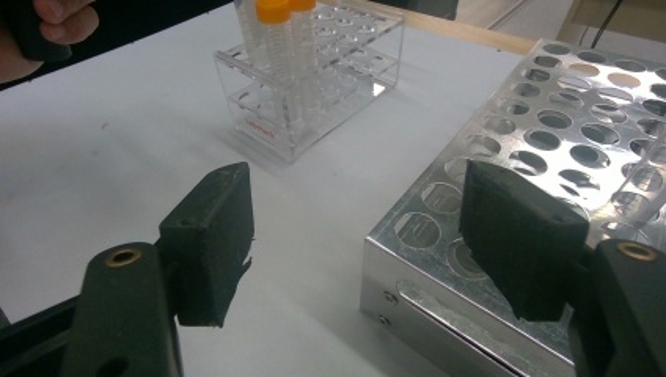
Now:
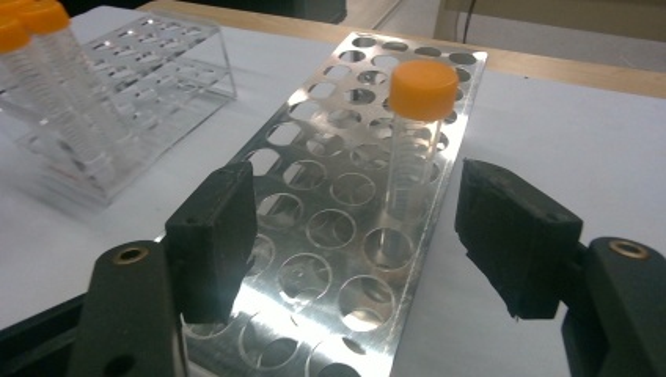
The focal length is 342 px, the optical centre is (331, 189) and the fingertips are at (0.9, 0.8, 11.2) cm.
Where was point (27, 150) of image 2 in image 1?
[236, 104]
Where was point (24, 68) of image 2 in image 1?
[276, 37]
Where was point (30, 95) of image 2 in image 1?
[270, 59]
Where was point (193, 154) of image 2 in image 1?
[361, 132]
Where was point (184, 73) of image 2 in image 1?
[360, 58]
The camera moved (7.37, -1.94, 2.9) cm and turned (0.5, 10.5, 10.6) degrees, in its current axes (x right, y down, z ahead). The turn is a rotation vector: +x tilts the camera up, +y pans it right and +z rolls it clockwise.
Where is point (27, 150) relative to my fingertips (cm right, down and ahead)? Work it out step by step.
Same point in image 1: (236, 104)
Lens distortion: small
With the camera's turn undone = (236, 104) rotated by (-0.5, -10.5, -10.6) degrees = (149, 127)
Parallax in x = 149 − 27 = 122 px
Pixels from centre = 149 − 331 = -182 px
Depth = (focal length × move right − pixels from centre × move ahead) ÷ parallax = (342 × 7.37 − (-182) × 2.9) ÷ 122 = (2520.54 − (-527.8)) ÷ 122 = 3048.34 ÷ 122 = 25.0 cm
Right of the camera ≈ -22.5 cm
Down from the camera ≈ -2.9 cm
Offset = (right, down, depth) − fingertips = (-22.5, -2.9, 25.0) − (0.9, 0.8, 11.2) = (-23.4, -3.7, 13.8) cm
Would the fingertips close on that exact spot? no
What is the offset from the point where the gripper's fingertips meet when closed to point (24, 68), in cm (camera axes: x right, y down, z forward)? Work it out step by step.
Same point in image 1: (276, 37)
Lens distortion: small
With the camera's turn undone = (276, 37) rotated by (-0.5, -10.5, -10.6) degrees = (181, 51)
Parallax in x = 181 − 24 = 157 px
Pixels from centre = 181 − 331 = -150 px
Depth = (focal length × move right − pixels from centre × move ahead) ÷ parallax = (342 × 7.37 − (-150) × 2.9) ÷ 157 = (2520.54 − (-435)) ÷ 157 = 2955.54 ÷ 157 = 18.8 cm
Right of the camera ≈ -17.0 cm
Down from the camera ≈ -6.8 cm
Offset = (right, down, depth) − fingertips = (-17.0, -6.8, 18.8) − (0.9, 0.8, 11.2) = (-17.9, -7.6, 7.6) cm
Would the fingertips close on that exact spot? no
